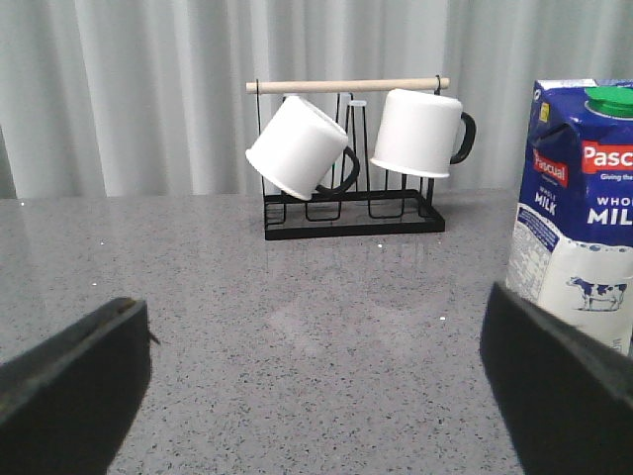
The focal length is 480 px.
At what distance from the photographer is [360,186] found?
2.408 feet

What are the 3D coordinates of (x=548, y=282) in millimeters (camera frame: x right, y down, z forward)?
(162, 47, 343)

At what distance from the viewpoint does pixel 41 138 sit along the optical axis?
2.385 feet

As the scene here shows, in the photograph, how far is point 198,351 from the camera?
393 millimetres

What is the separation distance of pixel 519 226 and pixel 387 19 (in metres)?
0.420

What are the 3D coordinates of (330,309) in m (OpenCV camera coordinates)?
(0.012, 0.087, 0.449)

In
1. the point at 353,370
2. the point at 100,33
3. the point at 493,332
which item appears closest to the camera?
the point at 493,332

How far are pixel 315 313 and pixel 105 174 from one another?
1.521ft

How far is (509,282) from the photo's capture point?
0.403 metres

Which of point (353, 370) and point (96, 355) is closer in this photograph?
point (96, 355)

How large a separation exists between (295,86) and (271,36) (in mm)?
146

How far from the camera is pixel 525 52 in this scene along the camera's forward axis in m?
0.719

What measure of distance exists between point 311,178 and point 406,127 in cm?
12.0

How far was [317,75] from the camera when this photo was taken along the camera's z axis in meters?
0.727

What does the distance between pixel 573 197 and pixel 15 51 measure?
0.721 metres

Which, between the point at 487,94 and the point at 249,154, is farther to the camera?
the point at 487,94

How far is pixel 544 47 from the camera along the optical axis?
717 mm

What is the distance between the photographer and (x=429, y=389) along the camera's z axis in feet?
1.141

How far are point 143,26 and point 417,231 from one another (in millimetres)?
469

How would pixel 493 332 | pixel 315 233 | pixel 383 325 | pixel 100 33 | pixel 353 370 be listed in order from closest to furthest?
1. pixel 493 332
2. pixel 353 370
3. pixel 383 325
4. pixel 315 233
5. pixel 100 33

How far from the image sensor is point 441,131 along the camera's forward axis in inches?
21.18

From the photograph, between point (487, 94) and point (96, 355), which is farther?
point (487, 94)

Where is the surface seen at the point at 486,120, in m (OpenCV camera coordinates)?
(0.262, -0.148, 0.757)
